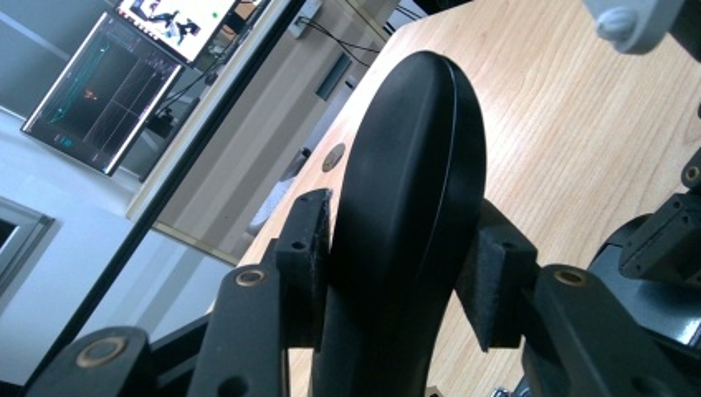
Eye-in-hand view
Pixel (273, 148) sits 157 cm from the camera.
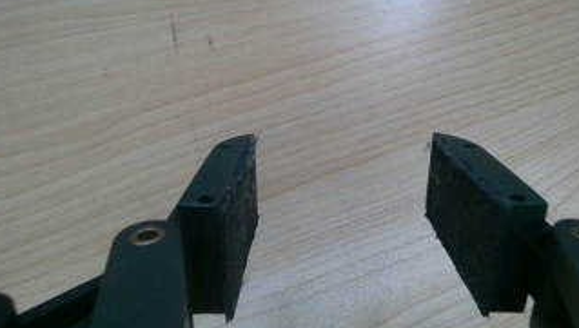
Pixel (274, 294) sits 16 cm from the camera.
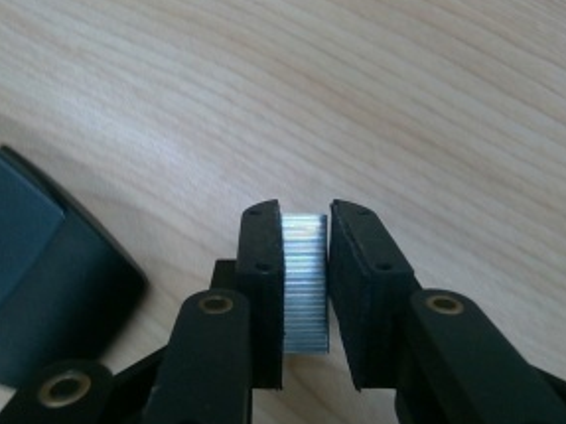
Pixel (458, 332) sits 6 cm from the camera.
